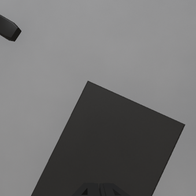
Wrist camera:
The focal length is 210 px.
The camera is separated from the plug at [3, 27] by 0.189 m.
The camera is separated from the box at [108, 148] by 0.116 m.
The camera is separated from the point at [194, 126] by 0.173 m.
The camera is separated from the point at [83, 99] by 0.121 m.
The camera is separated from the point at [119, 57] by 0.186 m.
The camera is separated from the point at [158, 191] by 0.168 m.
